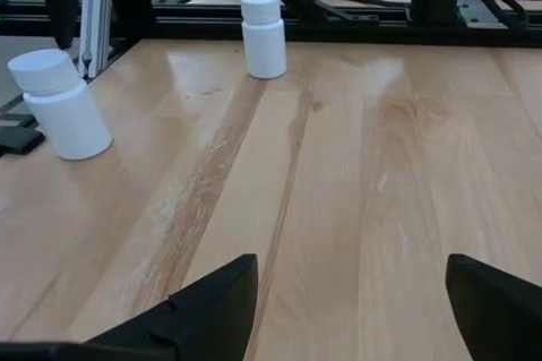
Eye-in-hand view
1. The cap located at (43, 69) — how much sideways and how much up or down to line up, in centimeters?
Adjust 18.7 cm left and 5.6 cm up.
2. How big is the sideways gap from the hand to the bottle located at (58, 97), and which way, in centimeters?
That's 18.6 cm left.
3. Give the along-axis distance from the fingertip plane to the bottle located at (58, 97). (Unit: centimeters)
It's 16.0 cm.
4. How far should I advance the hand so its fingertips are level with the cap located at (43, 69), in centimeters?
Roughly 15.4 cm.
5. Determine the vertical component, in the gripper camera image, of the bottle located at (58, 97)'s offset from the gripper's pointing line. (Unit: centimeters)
A correction of 3.8 cm up.
